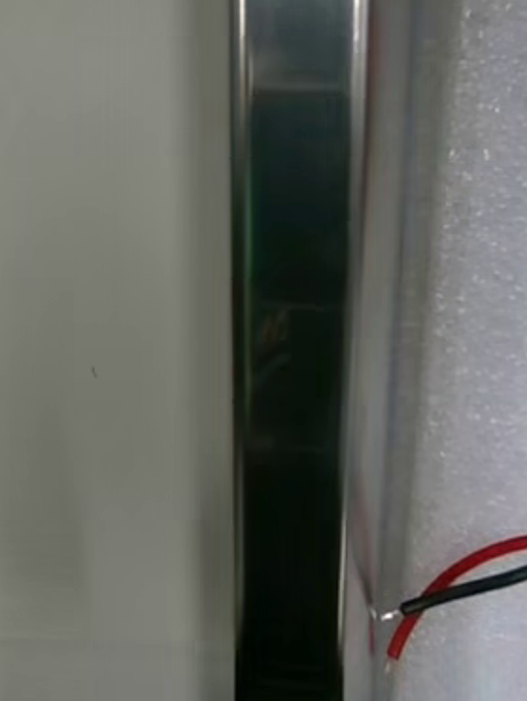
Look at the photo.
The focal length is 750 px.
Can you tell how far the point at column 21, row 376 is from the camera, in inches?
4.0in
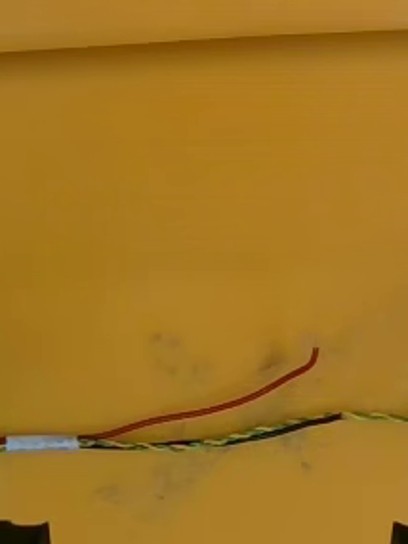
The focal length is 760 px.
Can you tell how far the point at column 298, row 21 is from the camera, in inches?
5.5in
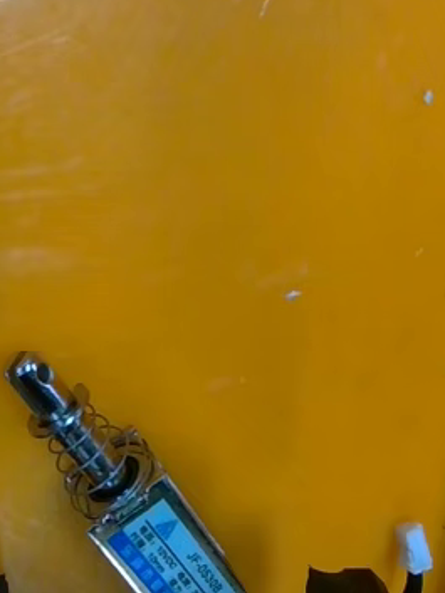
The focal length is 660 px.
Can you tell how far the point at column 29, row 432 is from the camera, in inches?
3.7in
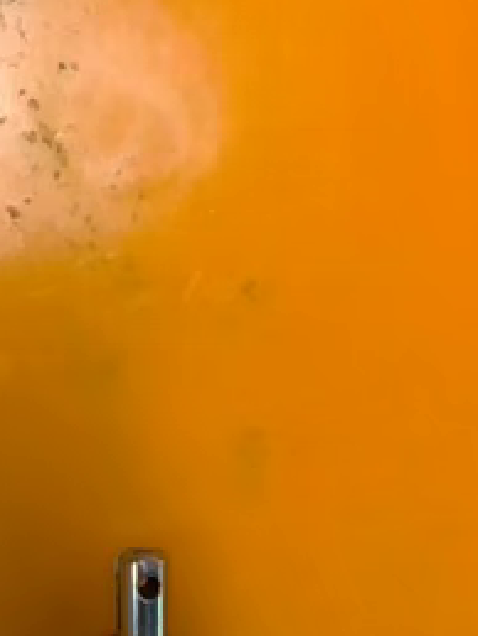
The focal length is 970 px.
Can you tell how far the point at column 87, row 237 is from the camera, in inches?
3.9in
